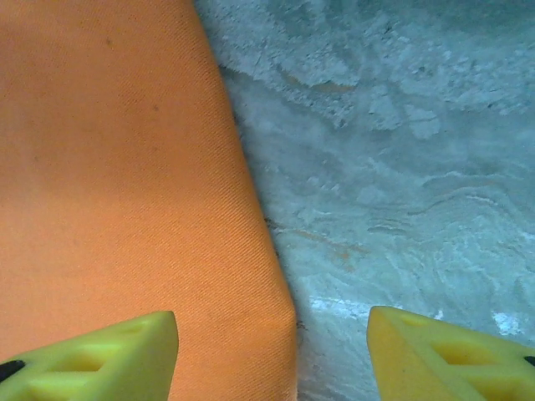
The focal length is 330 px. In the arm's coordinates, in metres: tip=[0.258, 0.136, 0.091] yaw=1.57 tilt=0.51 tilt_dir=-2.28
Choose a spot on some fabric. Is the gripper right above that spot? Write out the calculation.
Fabric: pixel (130, 213)
Spot straight below the gripper: (331, 253)
Offset right in the picture: about -0.106 m
Offset up in the picture: about 0.019 m
Picture right, in the arm's axes = (cos(yaw), sin(yaw)) = (cos(1.57), sin(1.57)) = (0.001, 1.000)
Picture up, in the arm's axes = (-sin(yaw), cos(yaw)) = (-1.000, 0.001)
Move = offset right * picture right + offset up * picture up = -0.106 * (0.001, 1.000) + 0.019 * (-1.000, 0.001) = (-0.019, -0.106) m
Target = tip + move = (0.258, 0.136) + (-0.019, -0.106) = (0.239, 0.030) m
Distance to move = sqrt((-0.019)^2 + (-0.106)^2) = 0.108 m
Lined up (within 0.02 m)? 0.108 >= 0.02, so no
